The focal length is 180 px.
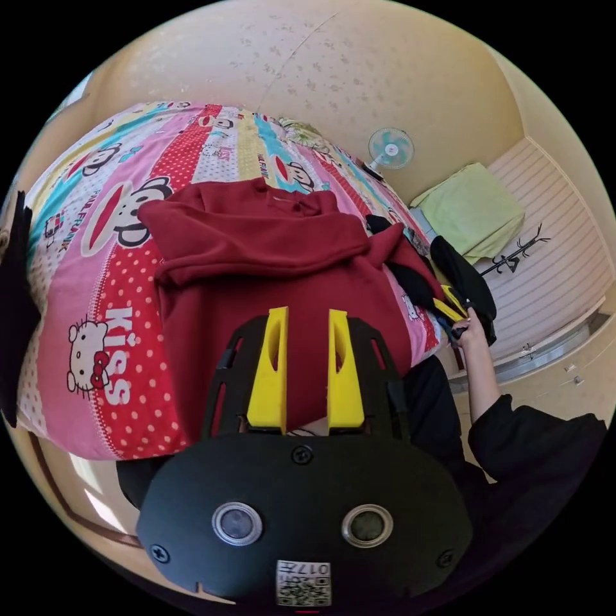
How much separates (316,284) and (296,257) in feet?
0.184

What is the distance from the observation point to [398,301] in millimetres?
448

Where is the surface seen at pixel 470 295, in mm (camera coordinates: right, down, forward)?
(545, -63, 469)

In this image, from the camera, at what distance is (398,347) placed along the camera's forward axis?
1.159ft

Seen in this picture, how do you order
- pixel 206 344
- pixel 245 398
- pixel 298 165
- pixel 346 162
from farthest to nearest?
1. pixel 346 162
2. pixel 298 165
3. pixel 206 344
4. pixel 245 398

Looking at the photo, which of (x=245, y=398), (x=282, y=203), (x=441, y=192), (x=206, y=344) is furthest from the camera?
(x=441, y=192)

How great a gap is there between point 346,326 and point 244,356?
0.059m

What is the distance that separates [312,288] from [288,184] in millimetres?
382

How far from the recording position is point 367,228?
22.50 inches

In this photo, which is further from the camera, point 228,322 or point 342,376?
point 228,322

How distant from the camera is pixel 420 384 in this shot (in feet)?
1.523

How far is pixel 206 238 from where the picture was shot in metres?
0.179

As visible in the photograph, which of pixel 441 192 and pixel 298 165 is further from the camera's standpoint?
pixel 441 192

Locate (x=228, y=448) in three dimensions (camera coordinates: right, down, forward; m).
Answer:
(-0.027, 0.044, 0.045)

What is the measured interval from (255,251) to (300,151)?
868mm

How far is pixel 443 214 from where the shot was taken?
162.4cm

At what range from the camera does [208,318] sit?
0.184m

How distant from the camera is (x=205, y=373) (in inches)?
6.40

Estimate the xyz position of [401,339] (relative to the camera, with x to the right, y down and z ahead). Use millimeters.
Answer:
(196, 56, 360)

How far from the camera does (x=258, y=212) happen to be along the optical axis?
313 mm

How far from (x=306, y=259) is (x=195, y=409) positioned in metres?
0.262

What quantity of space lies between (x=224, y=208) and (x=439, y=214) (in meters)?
2.424

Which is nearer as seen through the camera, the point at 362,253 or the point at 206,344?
the point at 206,344
